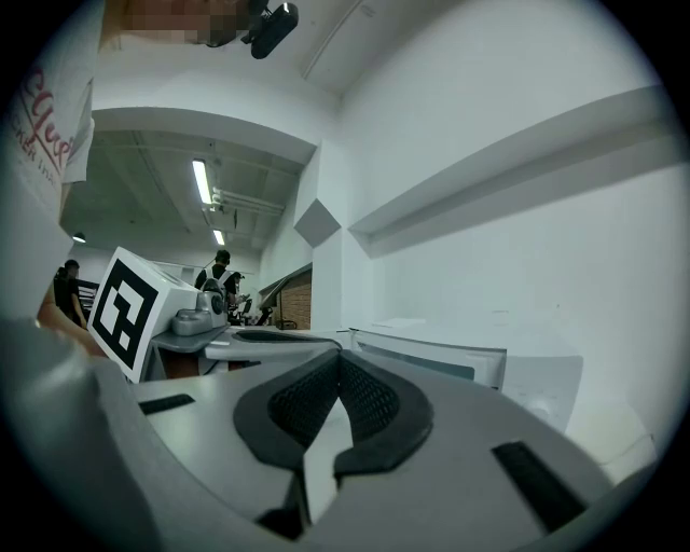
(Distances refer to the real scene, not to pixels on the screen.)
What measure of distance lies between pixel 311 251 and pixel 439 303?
1.131 metres

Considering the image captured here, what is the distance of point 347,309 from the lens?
30.90 inches

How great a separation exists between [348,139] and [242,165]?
236.2cm

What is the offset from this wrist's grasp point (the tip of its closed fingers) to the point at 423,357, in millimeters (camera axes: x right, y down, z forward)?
(148, 98, 145)

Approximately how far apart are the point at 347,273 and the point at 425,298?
0.386m

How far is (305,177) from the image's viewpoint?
108.8cm

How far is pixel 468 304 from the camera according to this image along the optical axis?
46.6 centimetres

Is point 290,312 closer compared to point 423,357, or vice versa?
point 423,357

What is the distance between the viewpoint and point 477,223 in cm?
45.9

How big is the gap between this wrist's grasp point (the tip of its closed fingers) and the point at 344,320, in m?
0.683

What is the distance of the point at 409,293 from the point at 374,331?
1.262 feet

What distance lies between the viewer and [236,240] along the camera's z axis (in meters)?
4.867

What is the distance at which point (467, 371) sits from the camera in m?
0.201

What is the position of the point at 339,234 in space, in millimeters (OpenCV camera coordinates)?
(-22, -206, 877)

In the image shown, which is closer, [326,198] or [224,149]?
[326,198]

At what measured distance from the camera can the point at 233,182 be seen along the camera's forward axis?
2.600 m

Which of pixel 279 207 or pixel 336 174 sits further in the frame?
pixel 279 207

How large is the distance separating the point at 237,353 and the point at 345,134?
4.802 feet

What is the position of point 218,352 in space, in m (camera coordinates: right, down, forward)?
(-0.078, 0.050, 0.082)

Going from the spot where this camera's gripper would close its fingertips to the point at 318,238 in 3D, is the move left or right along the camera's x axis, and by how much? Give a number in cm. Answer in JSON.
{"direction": "left", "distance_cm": 15.7}

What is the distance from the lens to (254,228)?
4.216 m

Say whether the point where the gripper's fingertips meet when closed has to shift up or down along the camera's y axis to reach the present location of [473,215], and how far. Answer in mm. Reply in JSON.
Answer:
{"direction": "up", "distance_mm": 255}

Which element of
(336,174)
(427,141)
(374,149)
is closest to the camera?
(427,141)

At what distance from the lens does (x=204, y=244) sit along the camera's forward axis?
4.528 meters

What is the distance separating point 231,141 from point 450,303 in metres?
1.709

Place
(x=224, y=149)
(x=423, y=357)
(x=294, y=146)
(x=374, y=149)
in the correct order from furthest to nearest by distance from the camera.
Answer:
(x=224, y=149) → (x=294, y=146) → (x=374, y=149) → (x=423, y=357)

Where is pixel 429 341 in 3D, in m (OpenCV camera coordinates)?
(0.147, 0.118, 0.247)
